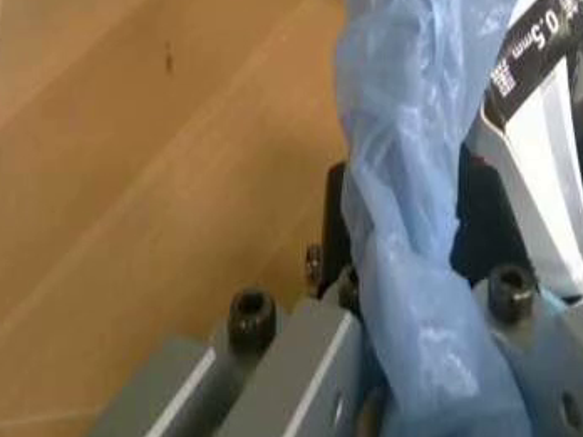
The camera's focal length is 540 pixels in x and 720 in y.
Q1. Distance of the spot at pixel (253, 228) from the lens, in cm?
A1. It's about 55.9 cm away.

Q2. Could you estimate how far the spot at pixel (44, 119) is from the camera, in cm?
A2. Its depth is about 60.4 cm.

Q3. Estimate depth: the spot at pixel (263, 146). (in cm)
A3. Around 59.3 cm.

